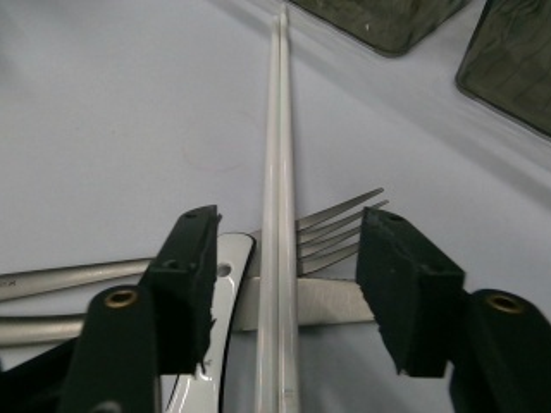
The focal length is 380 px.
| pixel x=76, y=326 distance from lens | 5 inches. |
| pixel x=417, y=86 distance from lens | 7 inches. |
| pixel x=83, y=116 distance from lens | 8 inches. |
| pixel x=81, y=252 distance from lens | 6 inches. |
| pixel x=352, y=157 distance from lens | 7 inches. |
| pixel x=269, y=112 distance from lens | 7 inches. |
